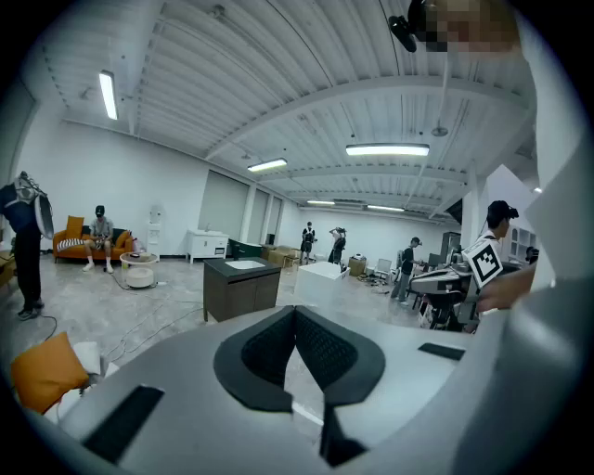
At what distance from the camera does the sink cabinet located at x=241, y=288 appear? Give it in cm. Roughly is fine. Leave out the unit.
125
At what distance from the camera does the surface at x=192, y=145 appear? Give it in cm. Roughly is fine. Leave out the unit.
266
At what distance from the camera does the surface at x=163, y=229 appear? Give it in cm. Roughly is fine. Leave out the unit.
267
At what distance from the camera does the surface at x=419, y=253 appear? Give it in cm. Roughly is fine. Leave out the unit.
430
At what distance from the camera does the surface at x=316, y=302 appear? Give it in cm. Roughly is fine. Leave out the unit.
236
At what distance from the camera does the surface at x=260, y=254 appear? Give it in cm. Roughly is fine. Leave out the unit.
485
